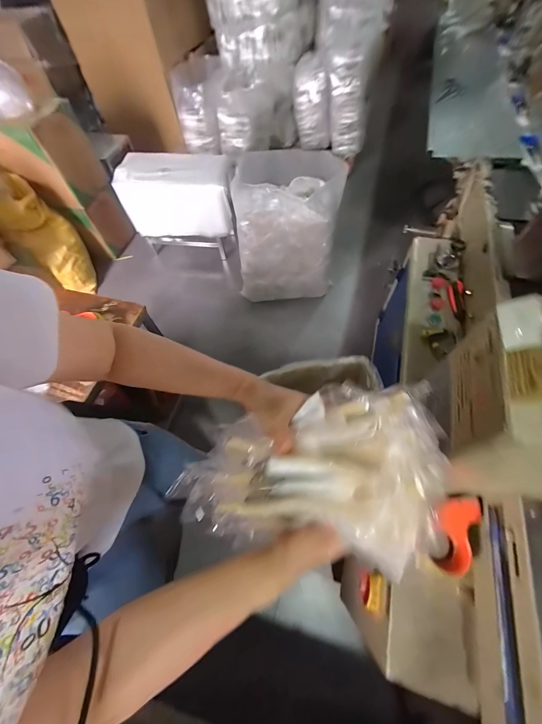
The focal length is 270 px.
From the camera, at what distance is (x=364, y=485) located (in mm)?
234

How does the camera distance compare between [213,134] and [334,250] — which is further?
[213,134]

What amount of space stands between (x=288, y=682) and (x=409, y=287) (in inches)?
65.69

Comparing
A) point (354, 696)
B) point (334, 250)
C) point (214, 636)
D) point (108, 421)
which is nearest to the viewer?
point (214, 636)

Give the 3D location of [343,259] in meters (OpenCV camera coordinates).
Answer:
(0.429, -0.601, 1.612)

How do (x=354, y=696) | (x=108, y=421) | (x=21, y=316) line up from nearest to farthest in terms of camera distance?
(x=21, y=316), (x=108, y=421), (x=354, y=696)

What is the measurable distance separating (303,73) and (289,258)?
1.683m

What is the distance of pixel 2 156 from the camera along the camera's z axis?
143.2 cm

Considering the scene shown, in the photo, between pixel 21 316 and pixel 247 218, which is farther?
pixel 247 218

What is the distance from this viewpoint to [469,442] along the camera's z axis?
1.322 ft

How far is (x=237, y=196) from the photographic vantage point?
1.249m

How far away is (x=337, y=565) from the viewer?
1070mm

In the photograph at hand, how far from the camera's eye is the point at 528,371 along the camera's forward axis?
0.338 metres

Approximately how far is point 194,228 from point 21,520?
1893 millimetres

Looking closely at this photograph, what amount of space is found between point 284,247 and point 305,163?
459mm

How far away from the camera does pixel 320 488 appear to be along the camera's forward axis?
252mm

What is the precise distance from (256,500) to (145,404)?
92.3 cm

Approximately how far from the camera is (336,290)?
1.673 metres

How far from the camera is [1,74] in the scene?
4.066ft

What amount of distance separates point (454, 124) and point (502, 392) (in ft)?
5.338

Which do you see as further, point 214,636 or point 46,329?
point 214,636

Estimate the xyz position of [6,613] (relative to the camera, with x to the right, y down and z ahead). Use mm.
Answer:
(-186, 176, 193)

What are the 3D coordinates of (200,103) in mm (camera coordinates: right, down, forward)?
(-480, -1747, 1856)
